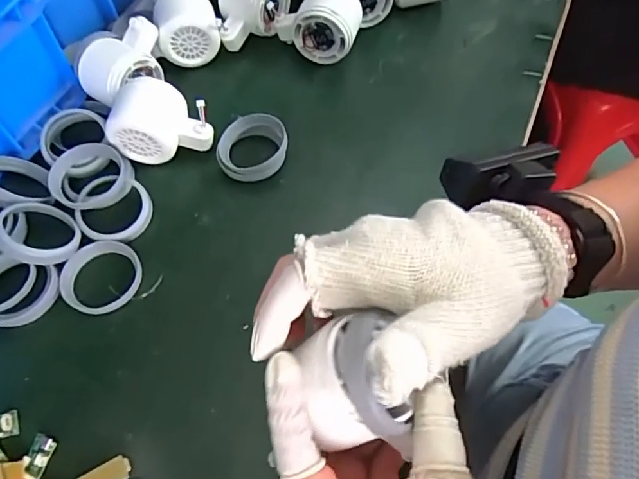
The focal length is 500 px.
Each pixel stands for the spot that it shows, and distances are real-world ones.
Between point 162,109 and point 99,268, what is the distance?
0.14 m

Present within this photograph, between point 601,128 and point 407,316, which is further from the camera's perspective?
point 601,128

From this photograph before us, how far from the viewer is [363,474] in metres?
0.26

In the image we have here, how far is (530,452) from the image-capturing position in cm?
31.0

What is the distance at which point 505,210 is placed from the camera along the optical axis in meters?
0.26

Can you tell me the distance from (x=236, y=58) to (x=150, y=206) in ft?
0.64

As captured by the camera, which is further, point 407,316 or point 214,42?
point 214,42

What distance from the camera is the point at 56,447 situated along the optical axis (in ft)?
1.05

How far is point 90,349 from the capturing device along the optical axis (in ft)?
1.18

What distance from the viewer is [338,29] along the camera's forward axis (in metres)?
0.46

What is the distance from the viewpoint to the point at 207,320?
371 millimetres

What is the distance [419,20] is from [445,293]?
405 mm

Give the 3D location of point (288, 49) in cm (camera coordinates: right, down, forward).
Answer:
(-3.2, -19.3, 50.9)

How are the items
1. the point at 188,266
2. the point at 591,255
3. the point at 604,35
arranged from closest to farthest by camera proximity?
1. the point at 591,255
2. the point at 188,266
3. the point at 604,35

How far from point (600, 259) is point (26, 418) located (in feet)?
1.21

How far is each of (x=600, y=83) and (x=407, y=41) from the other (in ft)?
1.59

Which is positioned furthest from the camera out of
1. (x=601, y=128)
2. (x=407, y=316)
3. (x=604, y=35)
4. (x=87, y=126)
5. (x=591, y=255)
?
(x=601, y=128)

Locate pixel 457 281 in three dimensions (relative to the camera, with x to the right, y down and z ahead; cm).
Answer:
(6.1, 1.9, 22.2)

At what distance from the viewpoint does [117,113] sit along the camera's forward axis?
404 millimetres

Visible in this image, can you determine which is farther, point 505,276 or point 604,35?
point 604,35

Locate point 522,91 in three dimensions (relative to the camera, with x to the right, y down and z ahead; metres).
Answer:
(0.192, -0.140, 0.474)

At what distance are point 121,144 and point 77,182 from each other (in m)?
0.06

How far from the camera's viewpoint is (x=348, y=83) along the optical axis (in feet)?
1.57
